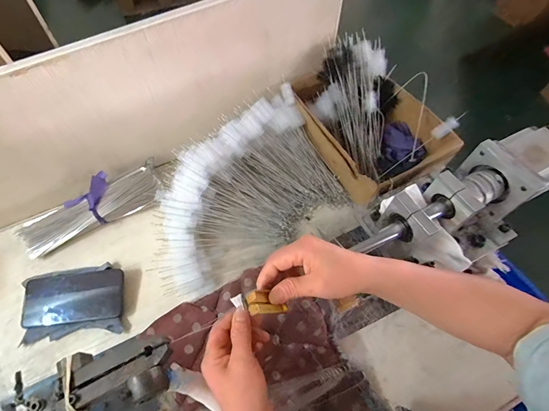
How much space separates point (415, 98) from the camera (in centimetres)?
60.1

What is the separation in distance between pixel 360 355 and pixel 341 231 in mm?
204

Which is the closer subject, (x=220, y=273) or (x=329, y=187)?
(x=220, y=273)

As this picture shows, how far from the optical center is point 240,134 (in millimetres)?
576

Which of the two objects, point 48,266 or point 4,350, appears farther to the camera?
point 48,266

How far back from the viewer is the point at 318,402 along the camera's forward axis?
0.419m

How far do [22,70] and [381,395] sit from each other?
65.4 centimetres

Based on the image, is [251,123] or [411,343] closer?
[411,343]

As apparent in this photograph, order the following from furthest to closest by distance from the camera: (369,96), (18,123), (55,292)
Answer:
(369,96) → (55,292) → (18,123)

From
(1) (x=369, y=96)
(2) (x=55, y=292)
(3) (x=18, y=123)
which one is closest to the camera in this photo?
(3) (x=18, y=123)

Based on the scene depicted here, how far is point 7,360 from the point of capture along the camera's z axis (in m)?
0.439

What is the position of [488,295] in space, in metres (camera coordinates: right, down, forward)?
(0.229, 0.097, 0.358)

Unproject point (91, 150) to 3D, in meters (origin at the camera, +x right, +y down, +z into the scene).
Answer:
(-0.324, -0.097, 0.513)

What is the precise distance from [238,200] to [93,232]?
288 mm

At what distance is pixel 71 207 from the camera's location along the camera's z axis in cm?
51.8

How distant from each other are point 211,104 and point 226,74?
0.060m

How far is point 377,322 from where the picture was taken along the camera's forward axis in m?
0.489

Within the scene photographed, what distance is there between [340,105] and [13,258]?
2.214 ft

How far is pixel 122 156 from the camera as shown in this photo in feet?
1.802

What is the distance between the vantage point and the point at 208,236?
0.522 m

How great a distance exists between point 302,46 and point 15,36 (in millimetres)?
2166

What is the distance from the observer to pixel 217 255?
52.7cm

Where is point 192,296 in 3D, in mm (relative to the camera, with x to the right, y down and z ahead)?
(-136, 149, 492)
